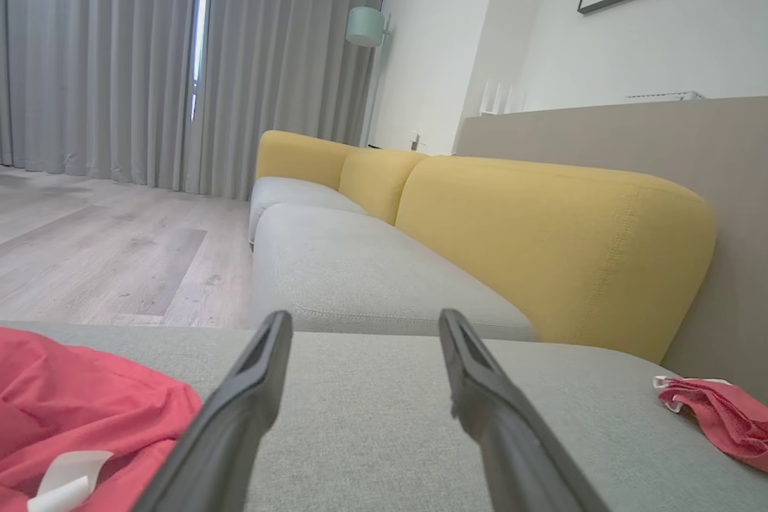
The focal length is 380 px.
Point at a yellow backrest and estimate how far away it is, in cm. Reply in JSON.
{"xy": [585, 239], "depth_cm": 76.5}
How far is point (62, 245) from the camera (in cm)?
155.4
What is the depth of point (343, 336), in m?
0.464
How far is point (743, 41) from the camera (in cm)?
97.7
